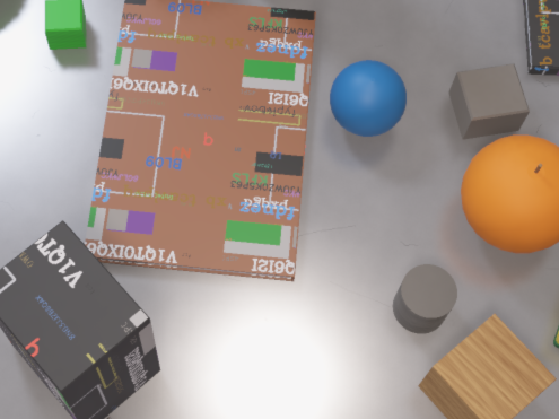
What depth would a depth sensor at the camera report for the surface at x=378, y=250 in metres?
Answer: 0.759 meters.
If I'm looking through this camera, how far away is the block at x=488, y=101 in metres?
Answer: 0.770 meters.
camera to the cylinder at x=425, y=298 distance pls
[metres]
Answer: 0.708 meters.
What depth would a depth sensor at the camera report for the surface at x=224, y=234 in metres?
Answer: 0.746 meters.
in the picture how much farther away the surface at x=272, y=63 is than the surface at x=64, y=346
[metres]
Answer: 0.204 meters.
What's the distance from my viewpoint to the surface at x=557, y=46 in metres?
Answer: 0.816 meters.
Need the camera-distance difference: the surface at x=23, y=378 minus the surface at x=10, y=320. [metres]
Answer: 0.112 meters.
